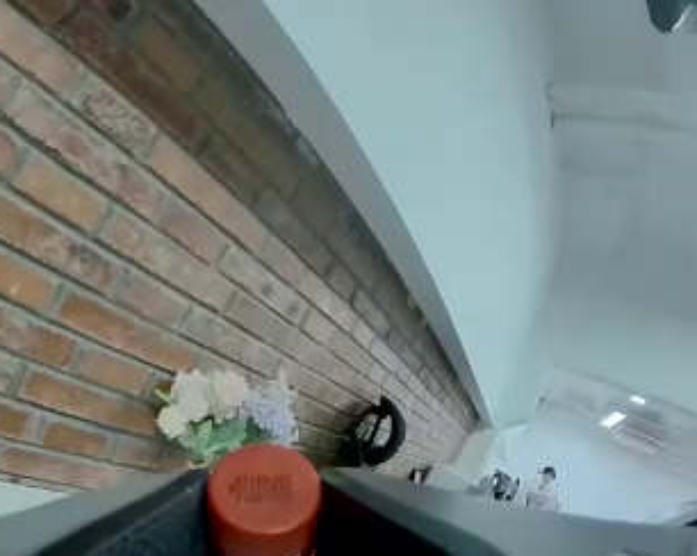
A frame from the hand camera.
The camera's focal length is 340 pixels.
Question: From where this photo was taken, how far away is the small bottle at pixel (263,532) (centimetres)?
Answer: 7.0 centimetres

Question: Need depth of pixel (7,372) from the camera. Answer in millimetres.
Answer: 274 millimetres

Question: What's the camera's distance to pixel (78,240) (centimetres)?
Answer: 33.0 centimetres

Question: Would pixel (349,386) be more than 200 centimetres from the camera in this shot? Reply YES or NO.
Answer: NO

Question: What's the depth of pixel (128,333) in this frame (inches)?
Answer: 15.9 inches

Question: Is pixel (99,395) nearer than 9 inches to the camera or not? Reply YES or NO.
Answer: NO

